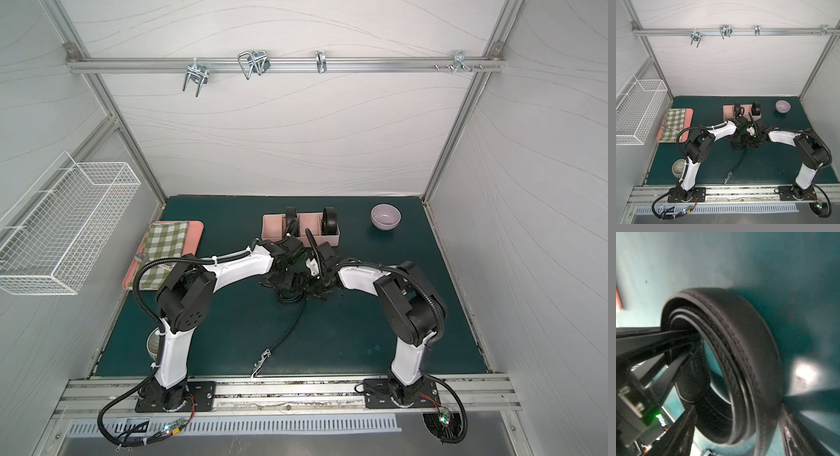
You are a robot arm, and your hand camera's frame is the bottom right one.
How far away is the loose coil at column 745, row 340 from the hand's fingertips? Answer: 5.9 cm
